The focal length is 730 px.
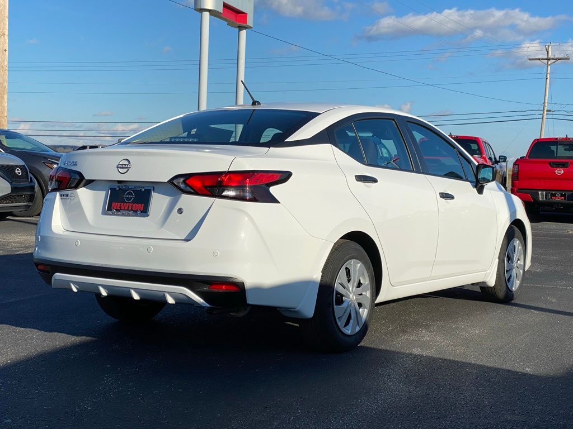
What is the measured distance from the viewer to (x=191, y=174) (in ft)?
13.5

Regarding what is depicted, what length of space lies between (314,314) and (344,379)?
0.45m

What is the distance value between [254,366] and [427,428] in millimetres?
1302

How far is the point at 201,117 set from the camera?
534cm

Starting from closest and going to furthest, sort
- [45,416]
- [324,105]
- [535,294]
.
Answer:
[45,416]
[324,105]
[535,294]

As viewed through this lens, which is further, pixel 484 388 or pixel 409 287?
pixel 409 287

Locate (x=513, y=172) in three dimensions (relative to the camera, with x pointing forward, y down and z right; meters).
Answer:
(15.83, -0.90, 4.91)

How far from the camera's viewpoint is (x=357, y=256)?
4.73 metres

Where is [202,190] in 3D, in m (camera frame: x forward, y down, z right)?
(4.09, -0.13, -0.47)

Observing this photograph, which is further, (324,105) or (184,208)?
(324,105)

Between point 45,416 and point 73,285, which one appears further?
point 73,285

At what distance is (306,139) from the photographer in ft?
15.2

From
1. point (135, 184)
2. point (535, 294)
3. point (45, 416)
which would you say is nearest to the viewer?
point (45, 416)

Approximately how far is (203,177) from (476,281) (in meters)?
3.11

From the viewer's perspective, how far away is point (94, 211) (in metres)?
4.41

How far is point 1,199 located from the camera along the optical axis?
38.4 feet

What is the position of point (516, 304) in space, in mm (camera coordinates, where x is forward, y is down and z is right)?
(6695, 827, 2107)

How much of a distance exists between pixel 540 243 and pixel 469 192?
6297mm

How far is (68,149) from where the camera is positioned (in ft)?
54.3

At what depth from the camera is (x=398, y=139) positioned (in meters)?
5.57

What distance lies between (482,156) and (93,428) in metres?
15.8

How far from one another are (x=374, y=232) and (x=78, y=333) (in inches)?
86.2

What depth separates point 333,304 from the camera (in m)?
4.52
